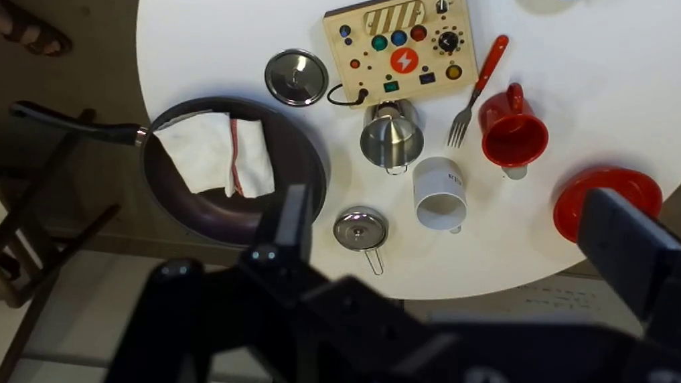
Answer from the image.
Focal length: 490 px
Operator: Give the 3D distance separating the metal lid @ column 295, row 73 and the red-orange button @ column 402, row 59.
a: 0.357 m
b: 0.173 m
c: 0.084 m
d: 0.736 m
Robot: b
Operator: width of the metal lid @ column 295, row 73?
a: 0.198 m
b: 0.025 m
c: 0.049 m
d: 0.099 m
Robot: d
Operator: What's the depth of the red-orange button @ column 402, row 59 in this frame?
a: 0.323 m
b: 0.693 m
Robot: b
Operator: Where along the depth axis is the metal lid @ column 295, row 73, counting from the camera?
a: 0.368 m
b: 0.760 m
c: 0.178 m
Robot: b
